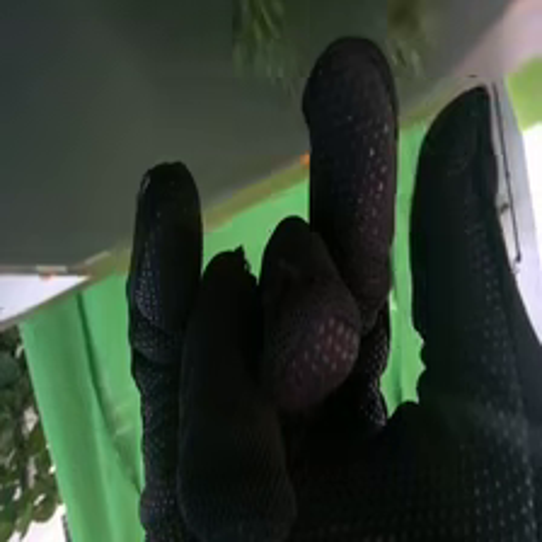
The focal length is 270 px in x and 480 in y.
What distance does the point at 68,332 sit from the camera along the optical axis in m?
1.188

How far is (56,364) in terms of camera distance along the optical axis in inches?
46.00

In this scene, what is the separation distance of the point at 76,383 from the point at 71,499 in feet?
0.922

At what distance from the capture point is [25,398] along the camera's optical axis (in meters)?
2.360

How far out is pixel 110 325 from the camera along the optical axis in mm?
1224

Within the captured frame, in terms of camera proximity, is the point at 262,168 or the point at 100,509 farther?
the point at 100,509

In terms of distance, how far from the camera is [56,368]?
3.832 ft

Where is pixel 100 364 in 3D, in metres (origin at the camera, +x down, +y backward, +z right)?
(0.239, -1.213, -0.774)

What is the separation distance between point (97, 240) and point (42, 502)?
315.4 cm

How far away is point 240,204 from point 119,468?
1.196 meters

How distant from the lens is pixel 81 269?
308mm

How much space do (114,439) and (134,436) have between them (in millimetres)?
80

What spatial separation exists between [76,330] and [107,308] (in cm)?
13.6

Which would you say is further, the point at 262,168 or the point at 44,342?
the point at 44,342

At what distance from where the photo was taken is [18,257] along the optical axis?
216mm

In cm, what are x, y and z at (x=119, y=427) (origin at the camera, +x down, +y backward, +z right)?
(40.1, -122.5, -69.4)

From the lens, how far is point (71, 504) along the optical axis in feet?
3.850

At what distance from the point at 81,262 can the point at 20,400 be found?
9.582 feet

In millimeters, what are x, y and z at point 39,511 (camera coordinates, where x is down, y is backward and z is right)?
(1227, -2442, -2101)

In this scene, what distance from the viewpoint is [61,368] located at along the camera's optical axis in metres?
1.173
